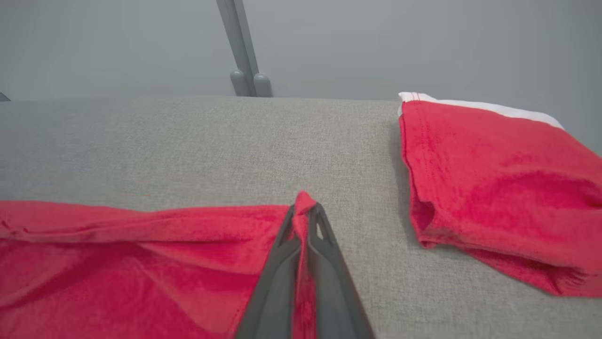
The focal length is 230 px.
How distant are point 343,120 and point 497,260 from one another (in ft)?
0.617

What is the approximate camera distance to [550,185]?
15.6cm

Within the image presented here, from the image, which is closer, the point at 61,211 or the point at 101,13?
the point at 61,211

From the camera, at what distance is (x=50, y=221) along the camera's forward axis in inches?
6.65

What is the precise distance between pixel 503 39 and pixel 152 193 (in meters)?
0.587

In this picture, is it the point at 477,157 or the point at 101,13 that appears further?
the point at 101,13

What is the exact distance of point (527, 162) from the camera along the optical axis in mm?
161

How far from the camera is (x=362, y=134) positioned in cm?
24.3

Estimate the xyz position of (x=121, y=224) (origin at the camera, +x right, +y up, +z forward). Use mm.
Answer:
(-124, -26, 159)

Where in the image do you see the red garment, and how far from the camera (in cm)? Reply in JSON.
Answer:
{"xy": [141, 263], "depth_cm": 15.9}

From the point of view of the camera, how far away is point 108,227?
0.158 m

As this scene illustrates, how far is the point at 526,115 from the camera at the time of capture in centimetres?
20.8

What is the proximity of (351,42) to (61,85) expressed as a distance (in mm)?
917

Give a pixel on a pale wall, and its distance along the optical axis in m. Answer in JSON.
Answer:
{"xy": [423, 43], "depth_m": 0.427}

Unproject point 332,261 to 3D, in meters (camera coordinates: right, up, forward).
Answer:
(0.010, -0.023, 0.071)

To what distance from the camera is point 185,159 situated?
232mm

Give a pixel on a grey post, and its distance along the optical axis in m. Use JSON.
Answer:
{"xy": [240, 46], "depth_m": 0.528}

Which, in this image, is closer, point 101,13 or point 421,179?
point 421,179

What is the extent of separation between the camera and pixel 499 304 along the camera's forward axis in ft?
0.468

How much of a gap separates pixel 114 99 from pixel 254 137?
0.248m
